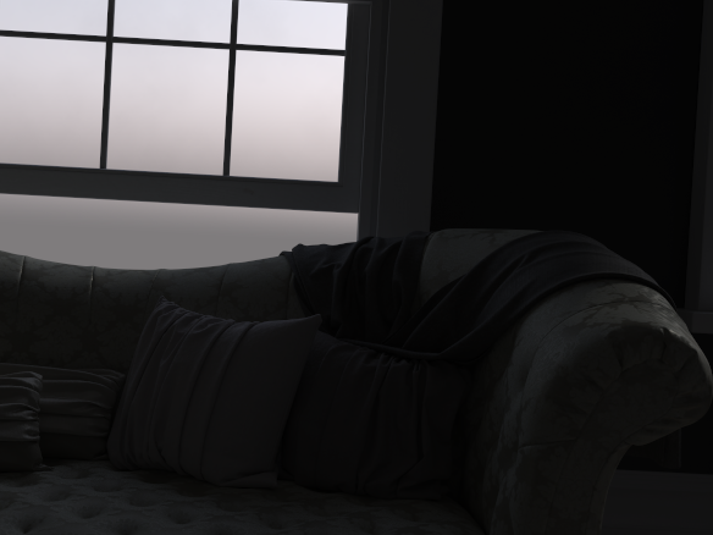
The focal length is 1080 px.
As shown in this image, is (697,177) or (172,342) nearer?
(172,342)

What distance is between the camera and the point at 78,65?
3722mm

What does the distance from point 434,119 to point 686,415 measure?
1747 mm

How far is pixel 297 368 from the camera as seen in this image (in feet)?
9.11

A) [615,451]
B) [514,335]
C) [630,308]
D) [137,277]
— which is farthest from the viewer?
[137,277]

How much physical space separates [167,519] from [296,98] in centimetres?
182

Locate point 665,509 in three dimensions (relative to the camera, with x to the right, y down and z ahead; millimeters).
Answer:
(1092, 856, 3868)

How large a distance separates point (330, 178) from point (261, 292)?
0.77 meters

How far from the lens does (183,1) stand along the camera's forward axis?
12.3 feet

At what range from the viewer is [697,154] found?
3.83 m

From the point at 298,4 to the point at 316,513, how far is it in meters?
1.94

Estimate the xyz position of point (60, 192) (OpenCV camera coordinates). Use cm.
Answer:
(-102, -26, 370)

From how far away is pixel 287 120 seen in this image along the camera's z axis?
376 centimetres

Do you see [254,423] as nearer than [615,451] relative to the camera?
No

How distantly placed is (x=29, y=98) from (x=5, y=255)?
0.74 m

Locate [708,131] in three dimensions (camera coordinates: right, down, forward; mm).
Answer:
(1198, -464, 3736)

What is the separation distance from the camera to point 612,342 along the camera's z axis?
85.5 inches

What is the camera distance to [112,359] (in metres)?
3.07

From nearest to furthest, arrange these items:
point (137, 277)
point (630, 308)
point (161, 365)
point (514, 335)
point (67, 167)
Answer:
point (630, 308) → point (514, 335) → point (161, 365) → point (137, 277) → point (67, 167)

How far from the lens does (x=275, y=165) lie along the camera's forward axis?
3.76 m

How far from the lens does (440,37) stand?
3.68 metres

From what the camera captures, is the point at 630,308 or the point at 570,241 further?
the point at 570,241

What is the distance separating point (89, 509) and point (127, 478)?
0.28m
